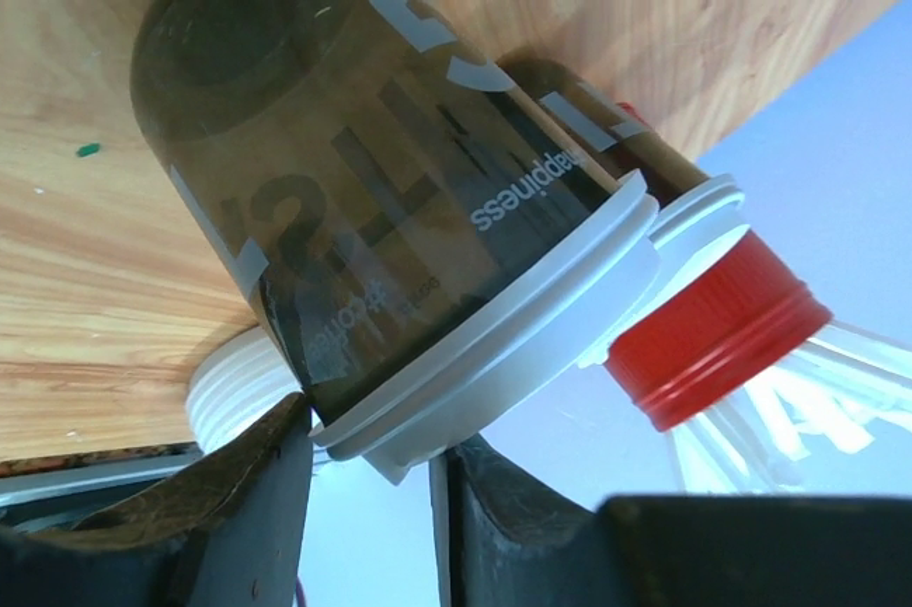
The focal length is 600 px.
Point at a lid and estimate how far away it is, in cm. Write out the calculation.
Pixel: (741, 316)
Opposite edges: (634, 402), (792, 274)
Size in the image = sqrt((792 - 634)^2 + (402 - 274)^2) = 203 px
Real size: about 9.7 cm
Depth = focal length * real size / size in the image = 600 * 9.7 / 203 = 28.7 cm
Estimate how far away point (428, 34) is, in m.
0.12
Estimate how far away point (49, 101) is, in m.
0.14
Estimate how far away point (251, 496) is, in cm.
8.9
